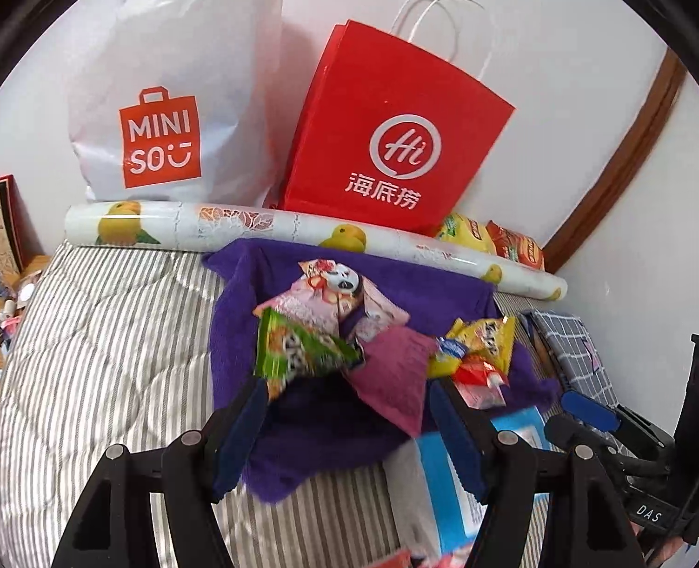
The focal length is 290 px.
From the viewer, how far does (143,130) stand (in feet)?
0.627

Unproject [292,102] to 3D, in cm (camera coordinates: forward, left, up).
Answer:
(32.0, 7.4, 24.4)

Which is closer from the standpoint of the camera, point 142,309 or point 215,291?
point 142,309

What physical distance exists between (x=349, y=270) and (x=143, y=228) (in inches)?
8.33

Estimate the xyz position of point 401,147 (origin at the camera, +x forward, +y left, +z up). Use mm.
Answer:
(295, -59, 156)

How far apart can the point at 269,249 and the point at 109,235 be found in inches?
7.11

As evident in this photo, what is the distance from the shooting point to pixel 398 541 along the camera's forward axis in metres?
0.148

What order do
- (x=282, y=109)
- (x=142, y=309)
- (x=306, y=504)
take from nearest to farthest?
(x=306, y=504)
(x=142, y=309)
(x=282, y=109)

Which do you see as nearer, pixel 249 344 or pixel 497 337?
pixel 249 344

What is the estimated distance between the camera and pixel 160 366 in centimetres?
18.8

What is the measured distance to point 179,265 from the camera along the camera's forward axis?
265 mm

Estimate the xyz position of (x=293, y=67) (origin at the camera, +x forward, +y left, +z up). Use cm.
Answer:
(28.5, 7.0, 28.0)

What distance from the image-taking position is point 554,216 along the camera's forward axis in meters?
0.571

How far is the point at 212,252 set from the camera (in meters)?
0.279

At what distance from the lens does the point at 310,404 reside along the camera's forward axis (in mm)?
194

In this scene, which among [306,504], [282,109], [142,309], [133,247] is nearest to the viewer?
[306,504]

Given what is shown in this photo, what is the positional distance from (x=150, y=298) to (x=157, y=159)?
0.452ft

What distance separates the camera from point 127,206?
0.218 meters

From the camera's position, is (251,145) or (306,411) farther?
(251,145)

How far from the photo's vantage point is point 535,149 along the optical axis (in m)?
0.428

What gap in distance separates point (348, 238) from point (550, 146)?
1.578 feet

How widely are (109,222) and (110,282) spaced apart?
0.201 ft

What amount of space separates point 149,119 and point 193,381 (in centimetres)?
24.2
